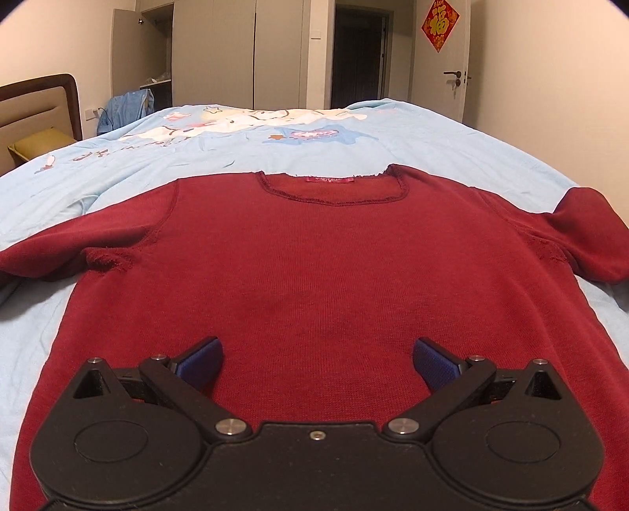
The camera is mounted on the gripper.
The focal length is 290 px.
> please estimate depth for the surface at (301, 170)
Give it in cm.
Roughly 41.4 cm from the viewpoint.
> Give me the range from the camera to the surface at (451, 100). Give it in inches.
It's roughly 68.4 in from the lens.
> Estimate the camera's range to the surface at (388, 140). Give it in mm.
It's 615 mm away.
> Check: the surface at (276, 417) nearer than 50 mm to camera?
no
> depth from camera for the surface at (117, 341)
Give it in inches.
Around 5.4 in.
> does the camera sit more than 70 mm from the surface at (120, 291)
yes
